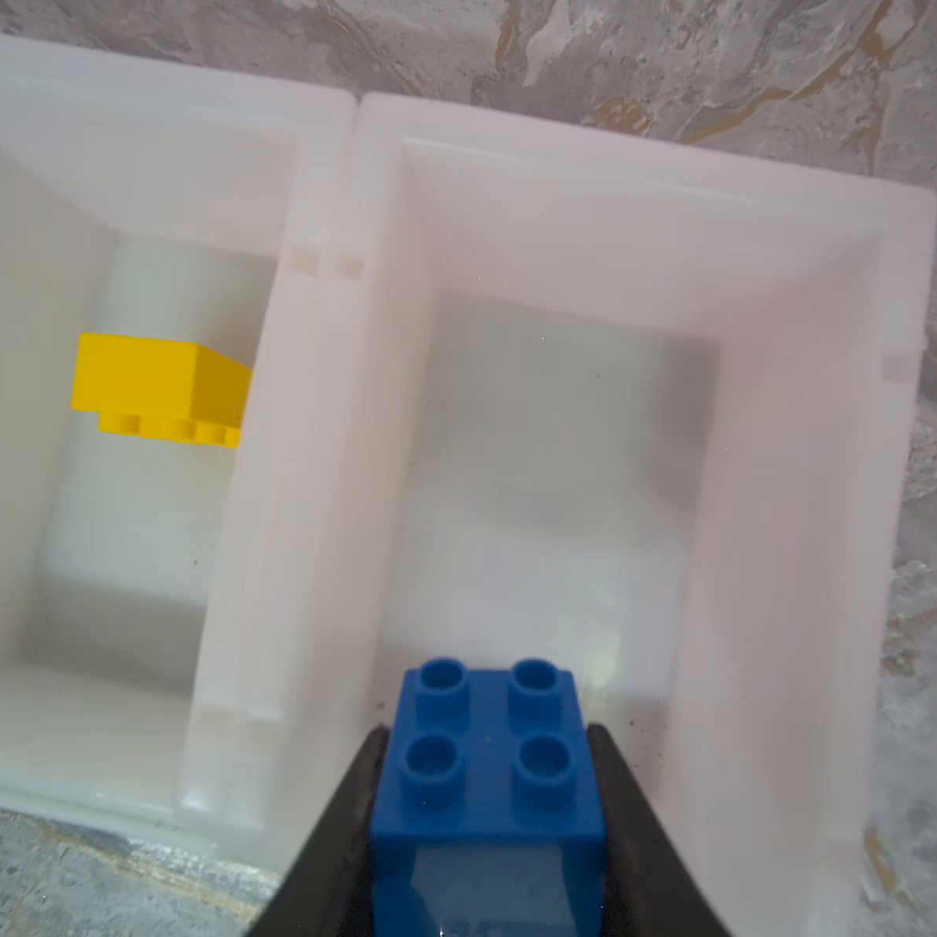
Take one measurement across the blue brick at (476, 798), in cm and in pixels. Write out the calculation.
Real size ≈ 3.1 cm
Endpoints: (376, 798), (600, 798)
Size in pixels = 600 - 376 = 224 px
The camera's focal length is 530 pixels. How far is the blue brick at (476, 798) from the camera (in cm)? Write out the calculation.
Depth = focal length × real size / size in pixels = 530 × 3.1 / 224 = 7.3 cm
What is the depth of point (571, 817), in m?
0.070
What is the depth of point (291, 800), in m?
0.112
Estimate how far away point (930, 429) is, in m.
0.179
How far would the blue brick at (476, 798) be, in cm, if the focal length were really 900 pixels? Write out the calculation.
Depth = focal length × real size / size in pixels = 900 × 3.1 / 224 = 12.5 cm
